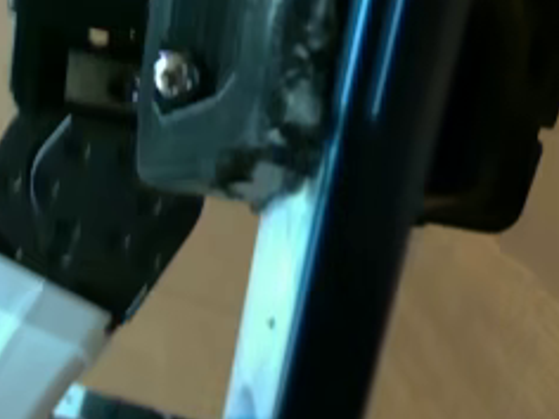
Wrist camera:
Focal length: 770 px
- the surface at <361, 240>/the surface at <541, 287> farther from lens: the surface at <541, 287>
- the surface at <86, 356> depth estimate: 23.7 centimetres
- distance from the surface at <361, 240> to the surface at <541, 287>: 58.4 centimetres
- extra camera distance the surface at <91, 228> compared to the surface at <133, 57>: 7.2 centimetres
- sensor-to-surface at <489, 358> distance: 64.6 centimetres
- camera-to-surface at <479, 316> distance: 68.9 centimetres
